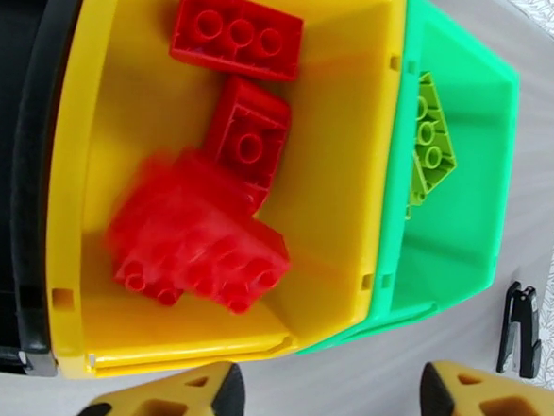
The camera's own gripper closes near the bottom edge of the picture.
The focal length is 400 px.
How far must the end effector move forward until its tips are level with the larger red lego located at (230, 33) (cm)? Approx. 11.1 cm.
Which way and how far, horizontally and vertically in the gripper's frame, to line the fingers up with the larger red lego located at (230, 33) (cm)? The sideways and vertical offset from the gripper's axis to the larger red lego located at (230, 33) is 3.9 cm left and 7.4 cm up.
